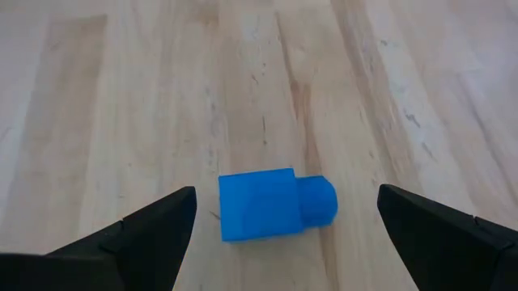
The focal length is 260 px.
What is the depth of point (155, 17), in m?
0.215
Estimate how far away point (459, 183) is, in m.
0.160
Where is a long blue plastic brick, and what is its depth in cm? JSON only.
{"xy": [276, 203], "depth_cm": 13.1}
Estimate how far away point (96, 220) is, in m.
0.157
